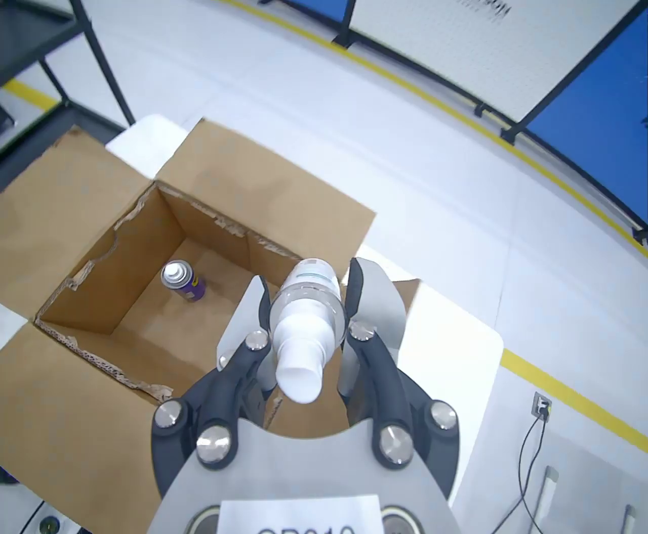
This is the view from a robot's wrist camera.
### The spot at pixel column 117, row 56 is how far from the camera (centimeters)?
137.4 centimeters

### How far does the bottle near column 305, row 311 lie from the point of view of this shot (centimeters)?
10.2 centimeters

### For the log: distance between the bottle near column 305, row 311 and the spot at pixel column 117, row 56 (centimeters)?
221.3 centimeters

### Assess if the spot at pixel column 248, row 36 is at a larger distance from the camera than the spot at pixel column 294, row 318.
yes

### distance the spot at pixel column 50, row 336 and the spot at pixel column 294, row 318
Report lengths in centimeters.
33.1 centimeters

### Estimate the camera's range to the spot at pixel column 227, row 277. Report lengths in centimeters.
46.4 centimeters

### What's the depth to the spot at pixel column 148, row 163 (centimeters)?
52.0 centimeters

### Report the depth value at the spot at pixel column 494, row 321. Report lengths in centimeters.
122.9 centimeters

